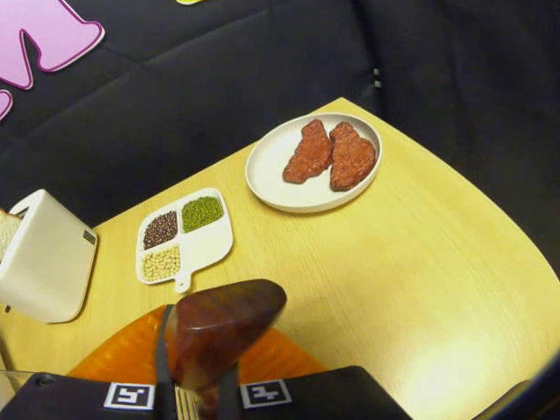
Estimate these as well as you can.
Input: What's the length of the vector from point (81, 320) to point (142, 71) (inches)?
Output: 20.2 in
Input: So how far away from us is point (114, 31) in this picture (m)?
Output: 0.361 m
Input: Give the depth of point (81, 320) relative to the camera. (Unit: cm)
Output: 33.9 cm
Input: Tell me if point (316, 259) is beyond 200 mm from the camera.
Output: yes
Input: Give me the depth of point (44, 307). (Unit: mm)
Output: 303 mm
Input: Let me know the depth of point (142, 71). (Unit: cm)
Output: 43.5 cm
